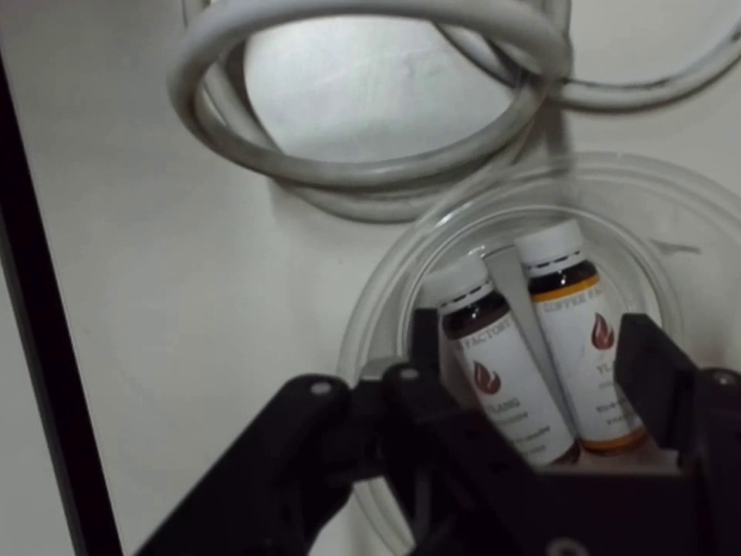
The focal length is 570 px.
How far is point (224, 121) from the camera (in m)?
0.19
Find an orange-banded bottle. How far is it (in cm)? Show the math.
Position in the image: (580, 339)
Edge pixels: (547, 228), (615, 452)
Span in pixels = sqrt((615 - 547)^2 + (452 - 228)^2) = 234 px
Actual span ≈ 7.4 cm
Distance from the camera = focal length * actual span / span in pixels = 570 * 7.4 / 234 = 18.0 cm
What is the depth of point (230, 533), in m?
0.08
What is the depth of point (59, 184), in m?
0.21
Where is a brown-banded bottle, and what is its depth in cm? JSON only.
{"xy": [507, 379], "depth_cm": 18.0}
